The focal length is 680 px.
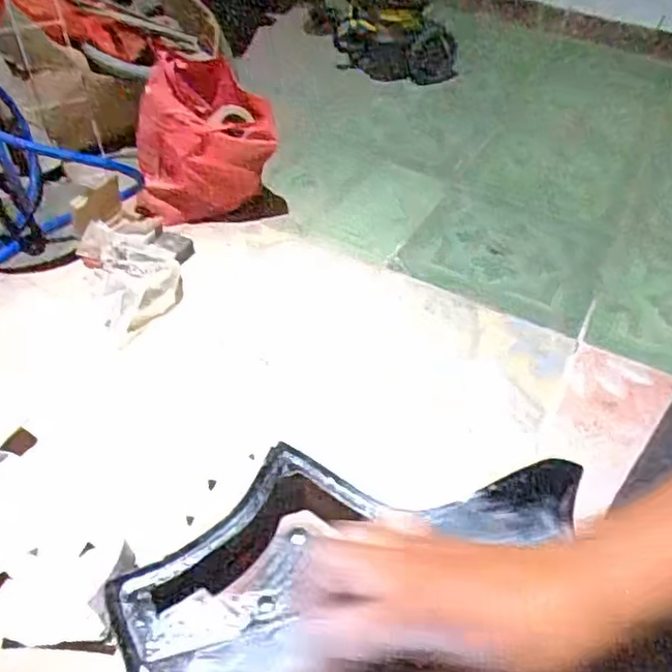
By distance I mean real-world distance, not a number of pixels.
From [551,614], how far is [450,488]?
87.4 cm

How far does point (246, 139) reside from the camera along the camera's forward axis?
1.274 m

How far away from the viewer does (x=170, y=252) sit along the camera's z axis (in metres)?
1.262

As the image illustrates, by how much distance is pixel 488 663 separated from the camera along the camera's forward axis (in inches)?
11.24

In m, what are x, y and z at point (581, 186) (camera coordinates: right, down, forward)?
(0.586, -0.357, 1.635)

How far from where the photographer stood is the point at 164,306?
1227mm

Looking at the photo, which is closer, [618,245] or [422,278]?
[422,278]

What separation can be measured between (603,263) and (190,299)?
40.73 inches

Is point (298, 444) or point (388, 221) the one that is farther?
point (388, 221)

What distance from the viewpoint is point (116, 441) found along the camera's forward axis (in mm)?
1109

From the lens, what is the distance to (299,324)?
126.8 centimetres

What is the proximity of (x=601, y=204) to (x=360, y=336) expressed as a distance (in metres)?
0.813

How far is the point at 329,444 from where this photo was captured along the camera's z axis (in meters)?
1.178

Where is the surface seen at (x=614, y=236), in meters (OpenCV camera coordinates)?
(0.688, -0.246, 1.691)

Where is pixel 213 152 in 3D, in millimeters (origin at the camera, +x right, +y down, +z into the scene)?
(-227, -340, 1268)

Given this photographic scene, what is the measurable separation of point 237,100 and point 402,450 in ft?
2.367

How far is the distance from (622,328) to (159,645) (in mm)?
1094

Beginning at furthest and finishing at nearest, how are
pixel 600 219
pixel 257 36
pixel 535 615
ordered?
1. pixel 257 36
2. pixel 600 219
3. pixel 535 615

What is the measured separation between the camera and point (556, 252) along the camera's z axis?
156.8cm

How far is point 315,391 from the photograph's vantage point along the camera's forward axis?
1.209 metres

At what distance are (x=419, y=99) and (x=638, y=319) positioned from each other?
3.681 ft

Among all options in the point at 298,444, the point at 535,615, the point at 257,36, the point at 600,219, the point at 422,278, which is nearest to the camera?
the point at 535,615
